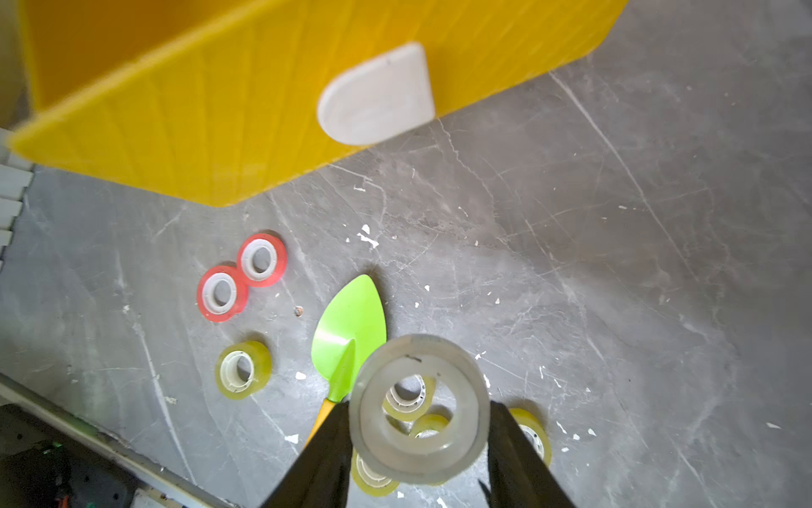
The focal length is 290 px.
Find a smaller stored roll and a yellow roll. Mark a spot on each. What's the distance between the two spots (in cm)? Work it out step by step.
Smaller stored roll: at (218, 311), depth ≈ 29.7 cm
Yellow roll: at (235, 387), depth ≈ 27.4 cm
Difference in the image plane ≈ 7.1 cm
Depth difference = 29.7 - 27.4 = 2.3 cm
Distance = √(difference in the image plane² + depth difference²) = √(7.1² + 2.3²) = 7.5 cm
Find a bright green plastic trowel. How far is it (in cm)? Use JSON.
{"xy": [351, 330], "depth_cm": 27.4}
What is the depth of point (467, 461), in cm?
9.6
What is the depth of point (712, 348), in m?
0.230
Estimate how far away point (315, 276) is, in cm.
29.0
